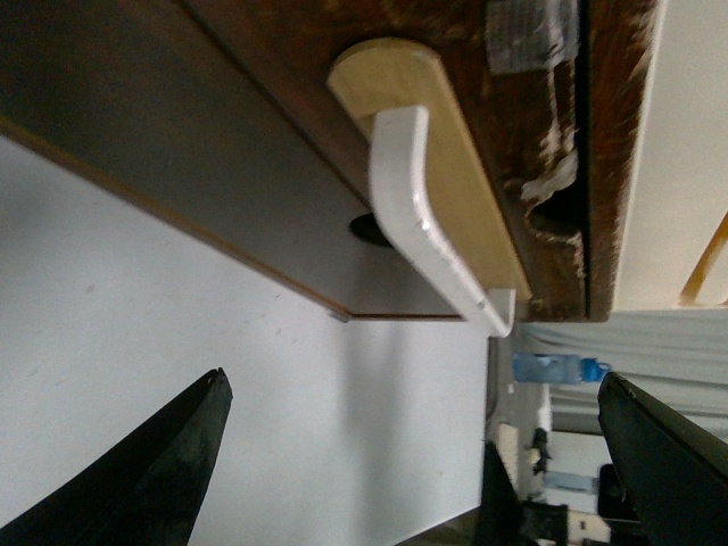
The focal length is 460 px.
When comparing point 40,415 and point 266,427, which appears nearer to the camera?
point 40,415

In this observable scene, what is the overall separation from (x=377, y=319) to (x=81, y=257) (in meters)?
0.23

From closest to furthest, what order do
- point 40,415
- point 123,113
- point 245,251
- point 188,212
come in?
point 123,113
point 40,415
point 188,212
point 245,251

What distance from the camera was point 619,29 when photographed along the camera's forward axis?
95 mm

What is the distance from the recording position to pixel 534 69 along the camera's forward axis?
4.12 inches

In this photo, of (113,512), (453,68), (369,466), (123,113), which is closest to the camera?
(113,512)

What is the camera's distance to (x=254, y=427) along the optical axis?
0.978ft

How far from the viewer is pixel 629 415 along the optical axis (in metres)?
0.09

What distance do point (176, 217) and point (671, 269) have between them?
24.7 centimetres

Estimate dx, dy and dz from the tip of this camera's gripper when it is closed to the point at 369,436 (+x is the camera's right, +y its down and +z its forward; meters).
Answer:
(-0.004, 0.131, 0.340)

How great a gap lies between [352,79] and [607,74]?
0.200 ft

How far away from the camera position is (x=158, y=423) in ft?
0.26

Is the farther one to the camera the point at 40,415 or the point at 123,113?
the point at 40,415

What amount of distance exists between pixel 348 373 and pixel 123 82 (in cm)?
31.6

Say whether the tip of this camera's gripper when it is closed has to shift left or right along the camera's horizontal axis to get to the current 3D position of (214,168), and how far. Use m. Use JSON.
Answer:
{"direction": "left", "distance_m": 0.065}

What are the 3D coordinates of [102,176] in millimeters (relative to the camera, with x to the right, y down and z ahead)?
(-112, -44, 194)

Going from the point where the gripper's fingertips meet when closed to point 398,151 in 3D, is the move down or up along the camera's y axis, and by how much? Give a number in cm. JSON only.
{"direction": "up", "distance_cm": 5.4}

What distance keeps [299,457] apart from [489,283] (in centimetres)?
20.1

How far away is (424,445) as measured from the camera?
0.57 m

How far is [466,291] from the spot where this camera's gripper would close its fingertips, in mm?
72

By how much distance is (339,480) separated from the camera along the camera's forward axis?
0.39 meters

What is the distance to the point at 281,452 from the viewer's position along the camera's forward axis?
1.062 feet

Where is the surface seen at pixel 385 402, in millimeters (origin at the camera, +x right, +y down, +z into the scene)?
(22, 128, 475)

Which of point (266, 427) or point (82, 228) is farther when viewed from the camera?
point (266, 427)

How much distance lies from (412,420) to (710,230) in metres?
0.41

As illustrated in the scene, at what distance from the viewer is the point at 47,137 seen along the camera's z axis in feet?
0.55

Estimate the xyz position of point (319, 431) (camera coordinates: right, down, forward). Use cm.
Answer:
(-3.6, 12.3, 36.6)
